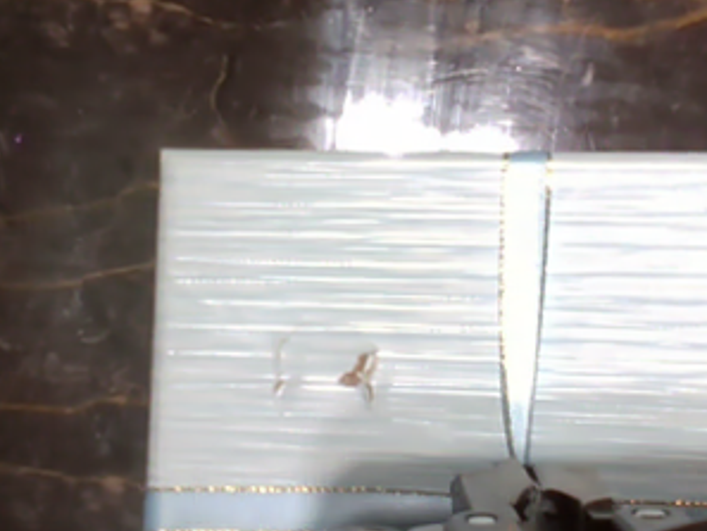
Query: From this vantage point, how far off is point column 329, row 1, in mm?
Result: Point column 329, row 1 sits about 329 mm away.
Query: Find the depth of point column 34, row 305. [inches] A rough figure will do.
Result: Roughly 13 in from the viewpoint.
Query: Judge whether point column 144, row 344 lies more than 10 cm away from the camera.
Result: yes
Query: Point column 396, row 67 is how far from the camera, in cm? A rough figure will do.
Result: Maybe 33 cm.
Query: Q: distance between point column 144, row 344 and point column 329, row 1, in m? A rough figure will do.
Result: Around 0.12 m.
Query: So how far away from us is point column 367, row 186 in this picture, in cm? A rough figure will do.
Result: The depth is 32 cm.
